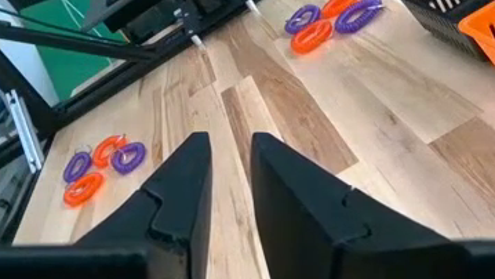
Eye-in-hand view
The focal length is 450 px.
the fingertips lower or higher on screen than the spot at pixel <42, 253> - higher
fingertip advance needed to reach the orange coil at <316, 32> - 41.6 centimeters
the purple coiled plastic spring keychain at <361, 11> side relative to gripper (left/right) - right
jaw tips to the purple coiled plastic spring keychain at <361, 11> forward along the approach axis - 40.5 centimeters
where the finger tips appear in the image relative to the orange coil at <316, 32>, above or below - below
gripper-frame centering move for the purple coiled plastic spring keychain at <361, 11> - 17.9 centimeters to the right, then 5.6 centimeters down
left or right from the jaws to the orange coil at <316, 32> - right
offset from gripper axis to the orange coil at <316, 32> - 13.3 centimeters to the right, then 8.4 centimeters down
